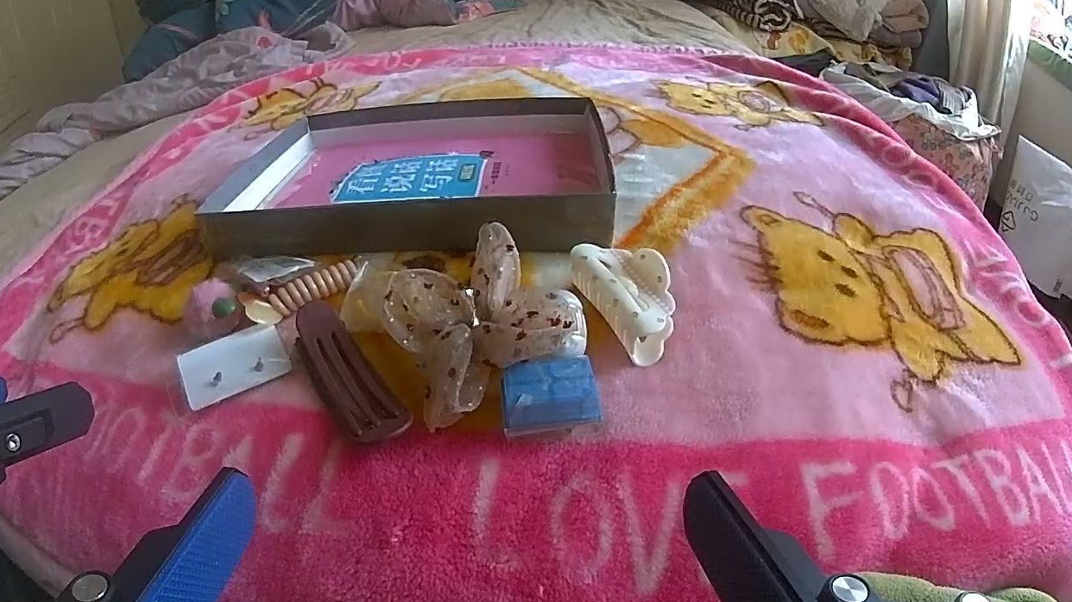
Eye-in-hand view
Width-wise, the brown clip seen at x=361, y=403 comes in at 32 millimetres.
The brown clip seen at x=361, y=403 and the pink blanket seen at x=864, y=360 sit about 278 millimetres from each other.
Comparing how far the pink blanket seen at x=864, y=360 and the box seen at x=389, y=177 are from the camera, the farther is the box.
